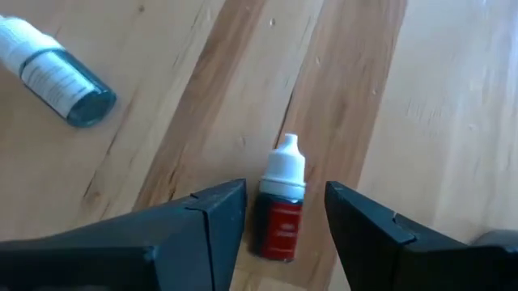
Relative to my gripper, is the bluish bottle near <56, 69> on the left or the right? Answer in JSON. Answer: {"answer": "left"}
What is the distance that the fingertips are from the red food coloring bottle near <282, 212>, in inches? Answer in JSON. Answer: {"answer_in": 0.6}
